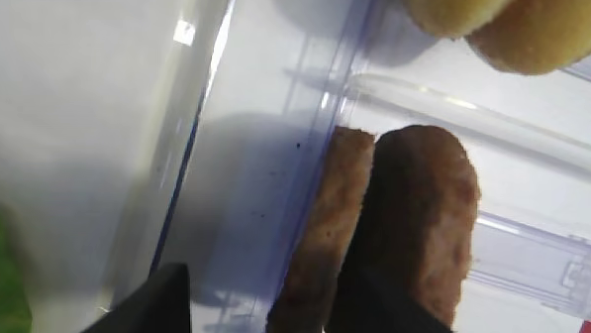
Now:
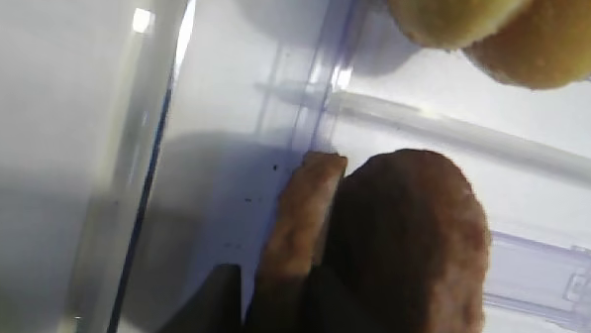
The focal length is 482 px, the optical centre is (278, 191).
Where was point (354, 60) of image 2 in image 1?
[373, 52]
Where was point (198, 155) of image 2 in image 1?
[231, 130]
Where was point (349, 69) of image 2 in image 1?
[368, 59]
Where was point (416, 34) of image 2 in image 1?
[425, 23]
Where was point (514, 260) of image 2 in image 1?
[514, 244]
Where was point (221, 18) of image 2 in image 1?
[257, 10]
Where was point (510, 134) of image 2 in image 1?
[513, 126]
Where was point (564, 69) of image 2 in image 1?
[551, 55]
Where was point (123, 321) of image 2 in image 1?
hidden
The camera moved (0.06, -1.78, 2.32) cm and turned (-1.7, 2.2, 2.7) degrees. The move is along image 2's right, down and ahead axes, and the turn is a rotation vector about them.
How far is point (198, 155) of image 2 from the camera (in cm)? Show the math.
Same point in image 1: (231, 130)
Lens distortion: small
Without the rotation = (231, 130) rotated by (1.7, -2.2, -2.7) degrees = (209, 118)
Shift in y = 118 - 155 = -37 px
Pixels from centre = 118 - 191 = -73 px
Depth = (focal length × move down - pixels from centre × move ahead) / shift = (482 × (-1.78) - (-73) × 2.32) / (-37) = (-857.96 - (-169.36)) / (-37) = -688.6 / (-37) = 18.6 cm
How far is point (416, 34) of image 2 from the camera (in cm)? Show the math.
Same point in image 1: (425, 23)
Lens distortion: small
Without the rotation = (425, 23) rotated by (1.7, -2.2, -2.7) degrees = (398, 2)
Shift in y = 2 - 34 = -32 px
Pixels from centre = 2 - 191 = -189 px
Depth = (focal length × move down - pixels from centre × move ahead) / shift = (482 × (-1.78) - (-189) × 2.32) / (-32) = (-857.96 - (-438.48)) / (-32) = -419.48 / (-32) = 13.1 cm
